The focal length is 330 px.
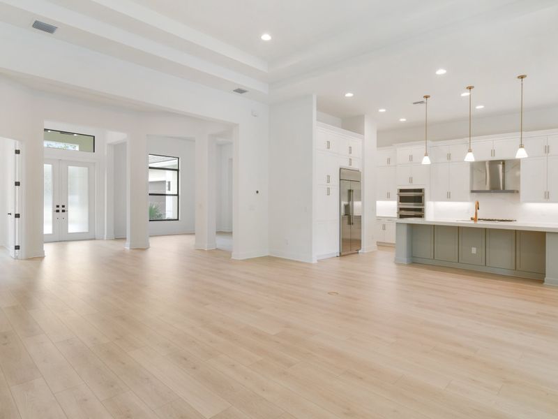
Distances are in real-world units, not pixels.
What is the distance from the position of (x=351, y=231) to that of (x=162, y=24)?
5.60 meters

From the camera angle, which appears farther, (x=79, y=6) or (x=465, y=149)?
(x=465, y=149)

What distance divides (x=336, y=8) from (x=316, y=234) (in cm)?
407

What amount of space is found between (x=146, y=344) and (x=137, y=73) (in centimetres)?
419

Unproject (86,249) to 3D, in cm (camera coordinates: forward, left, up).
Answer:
(799, 472, -99)

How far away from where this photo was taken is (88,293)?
164 inches

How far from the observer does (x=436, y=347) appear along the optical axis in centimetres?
277

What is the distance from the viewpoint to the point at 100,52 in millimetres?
4665

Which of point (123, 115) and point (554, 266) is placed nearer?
point (554, 266)

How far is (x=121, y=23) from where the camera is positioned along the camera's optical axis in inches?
168

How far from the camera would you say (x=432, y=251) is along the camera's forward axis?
6.54 metres

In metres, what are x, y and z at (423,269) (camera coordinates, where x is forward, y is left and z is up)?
(6.05, -2.61, -1.10)

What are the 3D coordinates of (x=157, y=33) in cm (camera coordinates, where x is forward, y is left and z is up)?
(454, 168, 243)

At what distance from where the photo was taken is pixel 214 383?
215 centimetres

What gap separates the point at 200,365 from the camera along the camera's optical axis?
2382 mm

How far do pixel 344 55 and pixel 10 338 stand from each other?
5.43 m

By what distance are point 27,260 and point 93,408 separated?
6042mm

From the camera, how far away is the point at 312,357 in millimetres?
2549

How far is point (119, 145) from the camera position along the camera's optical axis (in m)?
10.3

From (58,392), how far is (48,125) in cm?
910

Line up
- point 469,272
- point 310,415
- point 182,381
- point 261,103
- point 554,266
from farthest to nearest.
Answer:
point 261,103 → point 469,272 → point 554,266 → point 182,381 → point 310,415

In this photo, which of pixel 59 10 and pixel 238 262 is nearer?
pixel 59 10

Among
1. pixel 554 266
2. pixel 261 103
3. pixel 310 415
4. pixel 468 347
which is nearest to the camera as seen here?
pixel 310 415
